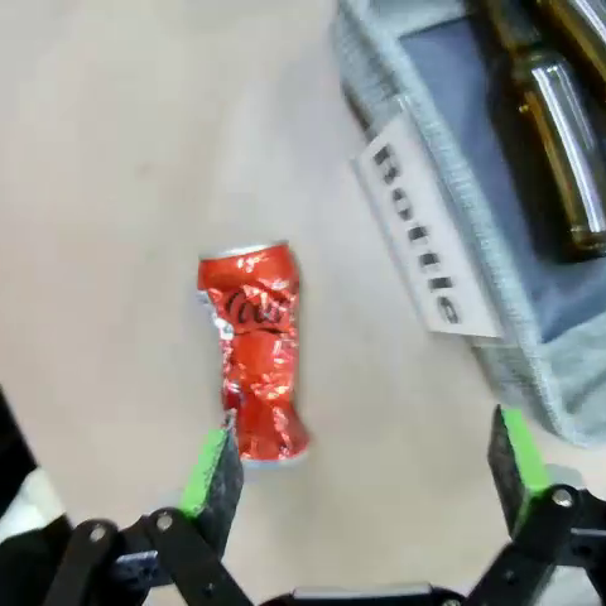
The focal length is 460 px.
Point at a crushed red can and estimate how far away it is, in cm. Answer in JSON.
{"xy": [246, 284], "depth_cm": 24.7}
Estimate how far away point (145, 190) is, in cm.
28.2
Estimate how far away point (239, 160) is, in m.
0.27
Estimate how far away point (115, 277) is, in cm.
29.0
